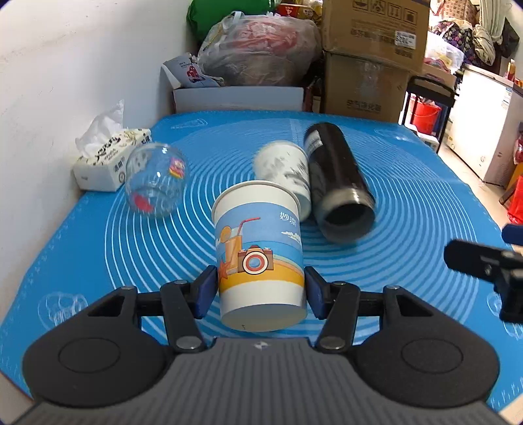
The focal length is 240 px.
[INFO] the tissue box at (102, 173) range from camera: 29 centimeters
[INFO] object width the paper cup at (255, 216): 5 centimeters
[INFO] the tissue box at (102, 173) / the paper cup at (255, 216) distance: 28 centimeters
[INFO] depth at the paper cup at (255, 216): 14 centimeters
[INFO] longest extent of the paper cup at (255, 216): 9 centimeters
